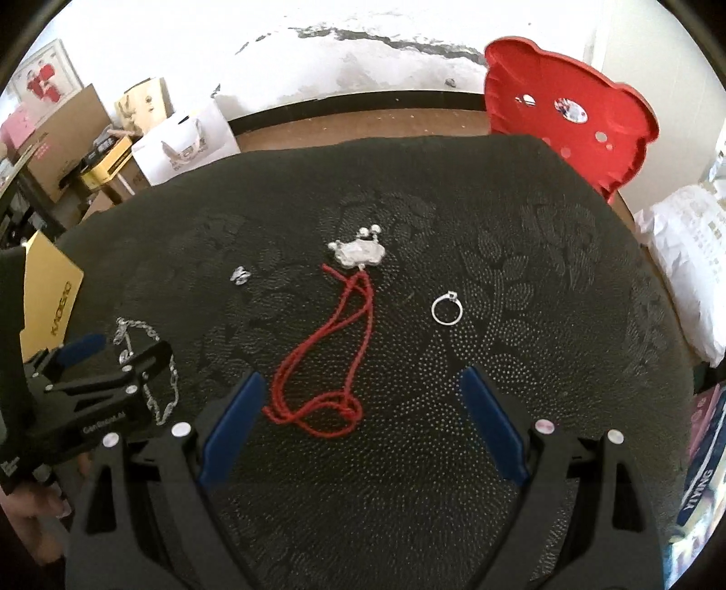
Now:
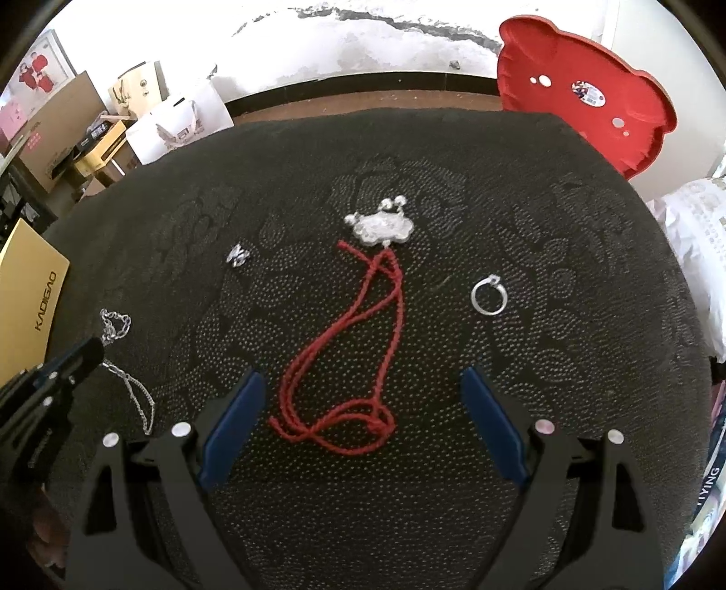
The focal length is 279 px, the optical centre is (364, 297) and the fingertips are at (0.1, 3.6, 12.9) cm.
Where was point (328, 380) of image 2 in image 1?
[311, 377]
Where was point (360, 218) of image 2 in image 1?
[341, 245]
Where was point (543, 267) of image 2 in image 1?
[501, 283]
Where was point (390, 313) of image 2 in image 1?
[362, 324]
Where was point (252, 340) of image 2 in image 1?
[252, 345]
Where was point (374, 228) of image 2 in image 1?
[352, 253]
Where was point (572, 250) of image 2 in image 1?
[532, 266]
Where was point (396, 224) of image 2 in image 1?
[371, 250]
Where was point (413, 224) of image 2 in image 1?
[385, 250]
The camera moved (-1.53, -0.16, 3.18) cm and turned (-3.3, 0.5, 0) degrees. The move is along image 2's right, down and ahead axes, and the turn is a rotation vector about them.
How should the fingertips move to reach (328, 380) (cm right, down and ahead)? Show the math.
Match in image 1: (311, 377)
Lens distortion: too large to triangulate
Depth ≈ 12.6 cm
Right of the camera ≈ -1.7 cm
Down from the camera ≈ 3.9 cm
Offset = (right, down, depth) - fingertips = (-1.7, 3.9, 12.6) - (0.1, 3.6, 12.9) = (-1.8, 0.3, -0.3) cm
Between the fingers? yes
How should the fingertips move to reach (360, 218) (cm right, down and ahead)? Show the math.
Match in image 1: (341, 245)
Lens distortion: small
Without the rotation = (341, 245) rotated by (3.3, -0.5, 0) degrees = (338, 228)
Disparity in x = 338 - 360 = -22 px
Pixels from centre = 338 - 364 = -26 px
Depth = (focal length · move right - pixels from centre · move ahead) / disparity = (279 · (-1.53) - (-26) · 3.18) / (-22) = (-426.87 - (-82.68)) / (-22) = -344.19 / (-22) = 15.6 cm
Right of the camera = (x - centre x) · depth / focal length = (360 - 364) · 15.6 / 279 = -0.2 cm
Down from the camera = (y - centre y) · depth / focal length = (218 - 297) · 15.6 / 279 = -4.4 cm
Offset = (right, down, depth) - fingertips = (-0.2, -4.4, 15.6) - (0.1, 3.6, 12.9) = (-0.3, -8.0, 2.7) cm
Between the fingers? no
